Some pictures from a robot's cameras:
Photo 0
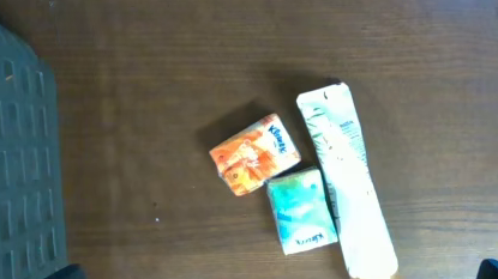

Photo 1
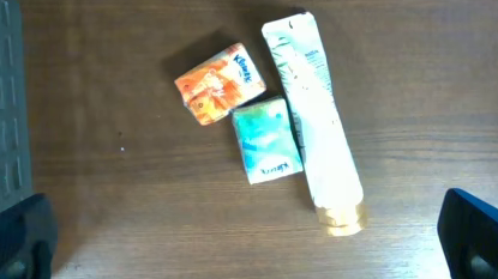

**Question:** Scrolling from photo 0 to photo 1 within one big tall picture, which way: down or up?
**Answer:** down

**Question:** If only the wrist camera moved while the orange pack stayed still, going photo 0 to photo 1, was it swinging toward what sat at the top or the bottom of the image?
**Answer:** the bottom

